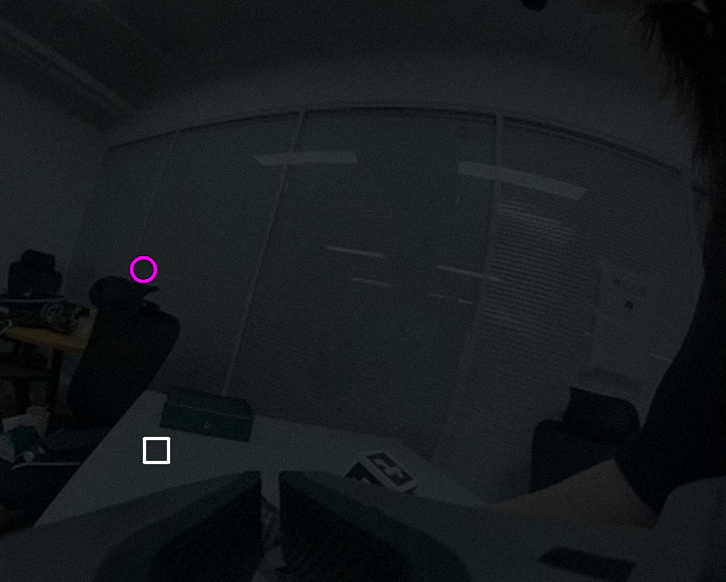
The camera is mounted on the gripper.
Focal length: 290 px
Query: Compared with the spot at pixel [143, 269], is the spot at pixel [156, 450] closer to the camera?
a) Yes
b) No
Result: a)
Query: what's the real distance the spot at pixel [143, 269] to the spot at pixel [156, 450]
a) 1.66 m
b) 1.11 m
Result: a)
